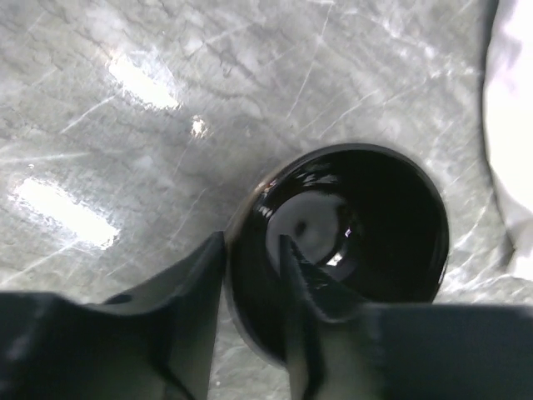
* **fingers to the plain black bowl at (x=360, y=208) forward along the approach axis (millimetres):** 34
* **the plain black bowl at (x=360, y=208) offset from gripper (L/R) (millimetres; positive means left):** -59
